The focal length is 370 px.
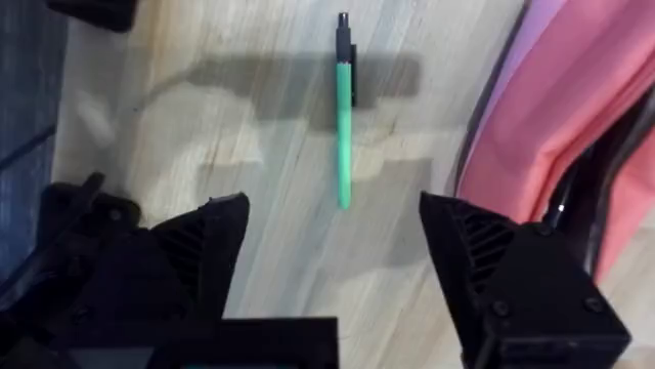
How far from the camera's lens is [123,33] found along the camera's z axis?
0.837ft

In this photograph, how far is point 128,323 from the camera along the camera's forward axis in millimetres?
105

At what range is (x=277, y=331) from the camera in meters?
0.10

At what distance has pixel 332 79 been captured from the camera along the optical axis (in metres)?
0.27

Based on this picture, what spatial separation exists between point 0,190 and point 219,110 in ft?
4.09

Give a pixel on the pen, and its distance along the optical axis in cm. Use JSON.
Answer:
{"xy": [344, 113], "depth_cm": 27.5}

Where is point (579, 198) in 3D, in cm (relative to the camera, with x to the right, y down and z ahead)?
(15.6, 1.2, 23.5)

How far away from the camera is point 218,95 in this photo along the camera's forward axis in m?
0.27

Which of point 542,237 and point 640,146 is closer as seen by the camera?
point 542,237

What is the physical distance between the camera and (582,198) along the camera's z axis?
0.23 meters

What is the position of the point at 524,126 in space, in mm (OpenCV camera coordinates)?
(123, -34, 240)

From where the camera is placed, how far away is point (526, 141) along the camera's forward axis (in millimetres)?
238

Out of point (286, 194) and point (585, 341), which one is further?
point (286, 194)

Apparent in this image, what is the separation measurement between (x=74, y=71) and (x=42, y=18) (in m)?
1.00

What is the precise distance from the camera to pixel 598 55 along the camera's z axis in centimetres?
21.2

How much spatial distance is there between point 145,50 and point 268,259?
0.18 m

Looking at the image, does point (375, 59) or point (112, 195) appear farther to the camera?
point (112, 195)

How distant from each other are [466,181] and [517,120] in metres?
0.06

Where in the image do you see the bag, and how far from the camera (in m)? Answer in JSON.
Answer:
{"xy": [558, 122], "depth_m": 0.222}
